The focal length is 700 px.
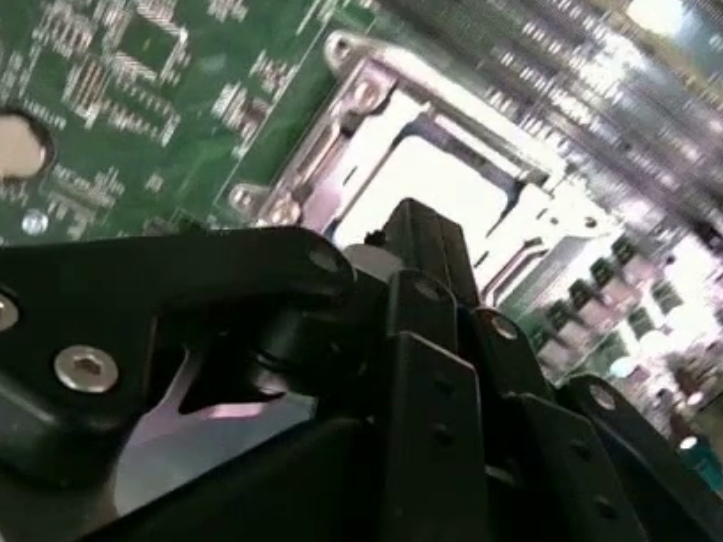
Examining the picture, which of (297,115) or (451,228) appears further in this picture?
(297,115)

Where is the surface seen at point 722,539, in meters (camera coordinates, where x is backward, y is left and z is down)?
(-0.096, -0.051, 0.038)

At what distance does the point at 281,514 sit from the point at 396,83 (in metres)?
0.15

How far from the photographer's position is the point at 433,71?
0.20 meters

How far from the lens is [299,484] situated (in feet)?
0.26

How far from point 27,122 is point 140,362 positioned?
0.16m

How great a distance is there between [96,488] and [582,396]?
8.0 centimetres

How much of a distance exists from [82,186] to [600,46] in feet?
0.53

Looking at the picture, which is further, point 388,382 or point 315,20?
point 315,20

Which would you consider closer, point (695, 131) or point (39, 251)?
point (39, 251)

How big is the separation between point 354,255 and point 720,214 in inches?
5.50

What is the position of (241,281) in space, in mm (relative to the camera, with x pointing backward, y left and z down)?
(-101, 17, 2)

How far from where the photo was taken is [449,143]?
209mm

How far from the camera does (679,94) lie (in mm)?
201

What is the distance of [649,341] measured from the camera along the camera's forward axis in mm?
238

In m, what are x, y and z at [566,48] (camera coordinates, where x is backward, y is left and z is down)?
(-0.194, -0.057, -0.062)

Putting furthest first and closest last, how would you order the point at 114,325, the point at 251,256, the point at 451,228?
the point at 451,228 > the point at 251,256 > the point at 114,325

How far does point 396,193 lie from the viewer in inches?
8.38

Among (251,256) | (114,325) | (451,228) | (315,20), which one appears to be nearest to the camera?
(114,325)

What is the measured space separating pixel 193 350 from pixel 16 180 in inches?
6.09

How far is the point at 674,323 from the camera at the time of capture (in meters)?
0.23

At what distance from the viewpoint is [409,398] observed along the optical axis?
0.287 feet

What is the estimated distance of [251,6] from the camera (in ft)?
0.64
